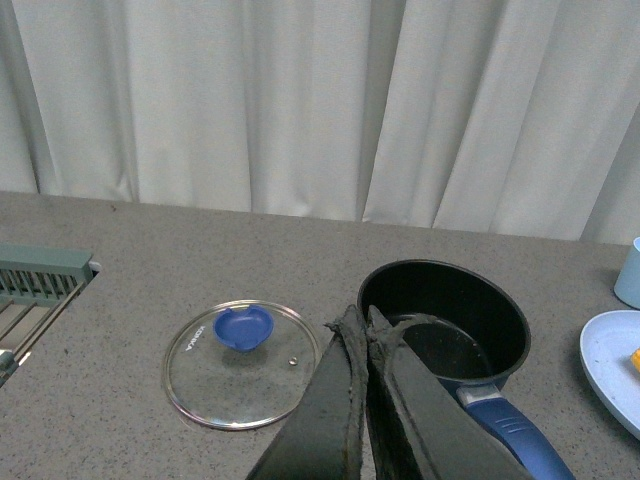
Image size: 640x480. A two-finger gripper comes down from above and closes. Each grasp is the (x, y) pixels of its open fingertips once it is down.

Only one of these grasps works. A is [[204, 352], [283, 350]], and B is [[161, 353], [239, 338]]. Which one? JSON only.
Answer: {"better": "A", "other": "finger_hits_object"}

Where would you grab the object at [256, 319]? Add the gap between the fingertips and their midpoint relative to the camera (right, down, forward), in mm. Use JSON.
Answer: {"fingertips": [[204, 350], [283, 342]], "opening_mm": 83, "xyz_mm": [-79, 107, 426]}

